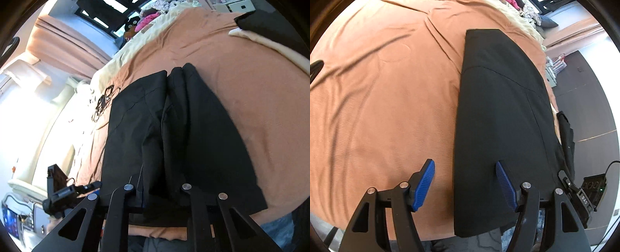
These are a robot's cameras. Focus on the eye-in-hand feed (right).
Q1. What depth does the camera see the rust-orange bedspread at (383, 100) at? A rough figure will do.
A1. 11cm

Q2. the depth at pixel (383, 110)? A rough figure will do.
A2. 11cm

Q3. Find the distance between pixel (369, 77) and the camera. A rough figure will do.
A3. 10cm

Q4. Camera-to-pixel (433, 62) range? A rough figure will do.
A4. 16cm

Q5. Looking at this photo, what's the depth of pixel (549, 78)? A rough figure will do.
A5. 126cm

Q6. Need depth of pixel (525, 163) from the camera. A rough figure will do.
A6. 15cm

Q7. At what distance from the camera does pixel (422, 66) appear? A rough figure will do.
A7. 14cm

